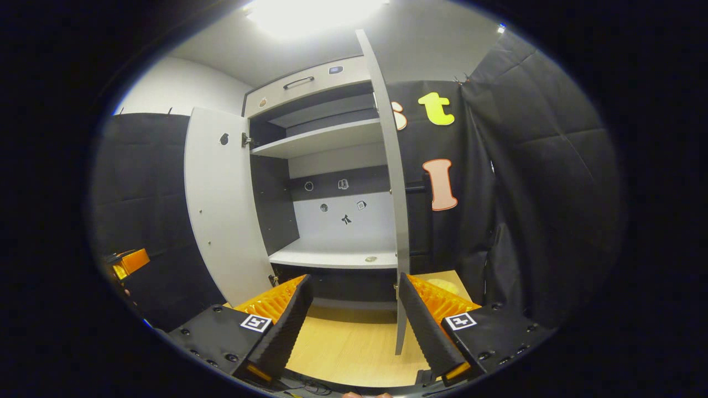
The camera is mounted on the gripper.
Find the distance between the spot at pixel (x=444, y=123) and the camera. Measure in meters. 0.84 m from the camera.
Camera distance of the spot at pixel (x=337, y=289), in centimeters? About 73 cm from the camera.
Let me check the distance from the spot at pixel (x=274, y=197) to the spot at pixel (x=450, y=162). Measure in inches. Looks like 35 in.
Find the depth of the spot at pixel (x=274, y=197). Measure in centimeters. That's 66 cm.
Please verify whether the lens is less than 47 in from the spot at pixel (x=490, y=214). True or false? True
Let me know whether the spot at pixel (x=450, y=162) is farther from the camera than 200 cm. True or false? False
